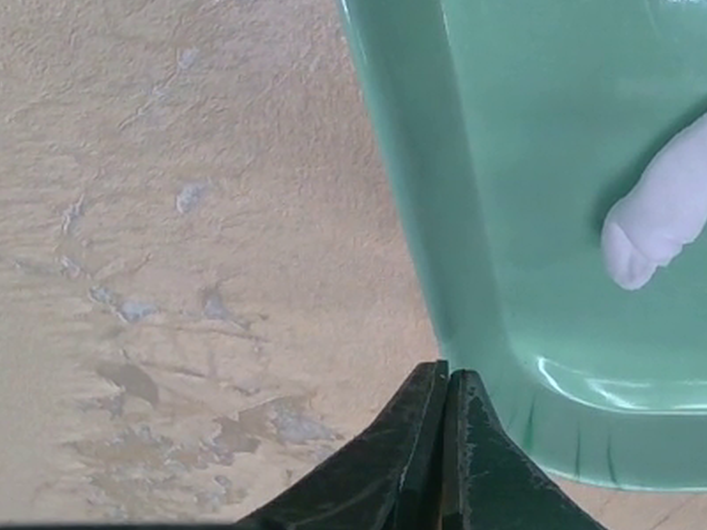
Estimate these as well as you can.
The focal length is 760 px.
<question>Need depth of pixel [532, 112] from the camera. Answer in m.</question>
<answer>0.137</answer>
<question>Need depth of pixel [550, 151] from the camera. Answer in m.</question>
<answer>0.142</answer>
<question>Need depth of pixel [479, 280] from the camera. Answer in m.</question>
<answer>0.166</answer>
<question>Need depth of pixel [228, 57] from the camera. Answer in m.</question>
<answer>0.146</answer>
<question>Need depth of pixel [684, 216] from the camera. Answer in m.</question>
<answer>0.143</answer>
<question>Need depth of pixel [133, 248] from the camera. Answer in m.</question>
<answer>0.190</answer>
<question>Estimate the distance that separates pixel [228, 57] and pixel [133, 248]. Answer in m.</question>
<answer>0.062</answer>
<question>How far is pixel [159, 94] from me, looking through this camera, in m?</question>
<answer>0.156</answer>
